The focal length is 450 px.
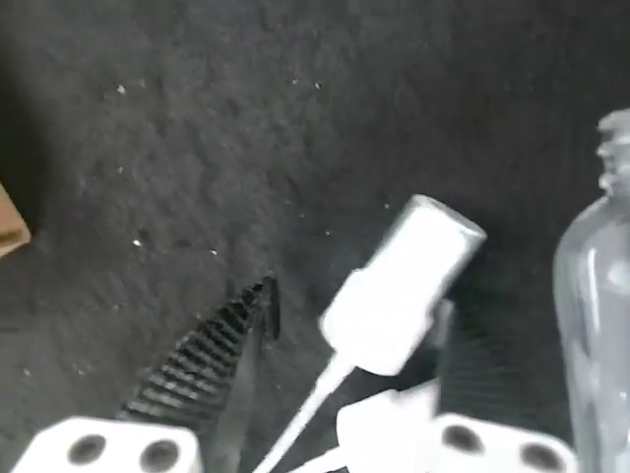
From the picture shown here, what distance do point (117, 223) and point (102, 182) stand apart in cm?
1.4

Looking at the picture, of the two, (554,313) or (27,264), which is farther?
(27,264)

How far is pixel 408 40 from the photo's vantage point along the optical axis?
10.6 centimetres

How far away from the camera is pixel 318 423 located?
5.80 inches

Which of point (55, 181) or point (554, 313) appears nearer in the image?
point (554, 313)

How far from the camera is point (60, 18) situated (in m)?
0.130

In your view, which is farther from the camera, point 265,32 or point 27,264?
point 27,264

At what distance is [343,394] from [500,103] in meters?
0.095

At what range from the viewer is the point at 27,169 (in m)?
0.150

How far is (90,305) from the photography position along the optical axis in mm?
159

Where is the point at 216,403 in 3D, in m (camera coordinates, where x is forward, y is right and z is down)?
(0.089, -0.018, 0.034)

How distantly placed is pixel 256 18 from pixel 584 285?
0.318 feet

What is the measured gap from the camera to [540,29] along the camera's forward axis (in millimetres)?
98

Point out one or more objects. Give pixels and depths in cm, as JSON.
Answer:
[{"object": "uncapped bottle", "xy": [591, 296], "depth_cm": 8.6}]

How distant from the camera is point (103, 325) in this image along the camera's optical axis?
0.160 meters

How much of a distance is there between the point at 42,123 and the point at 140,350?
0.269 feet

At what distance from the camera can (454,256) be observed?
11.1cm

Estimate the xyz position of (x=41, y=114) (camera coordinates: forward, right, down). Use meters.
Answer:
(0.141, -0.084, -0.037)
